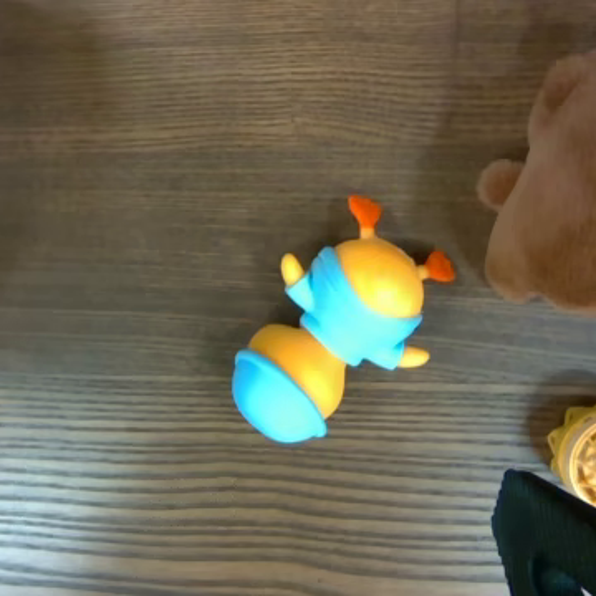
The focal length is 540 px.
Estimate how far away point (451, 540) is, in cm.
27.8
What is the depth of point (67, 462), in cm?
29.8
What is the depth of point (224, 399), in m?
0.285
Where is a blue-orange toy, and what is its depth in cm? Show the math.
Position in the image: (358, 295)
Edges: (241, 411), (411, 258)
Span in the image = sqrt((411 - 241)^2 + (411 - 258)^2) = 229 px
Actual span: about 10.1 cm
Distance = focal length * actual span / span in the image = 540 * 10.1 / 229 = 23.8 cm
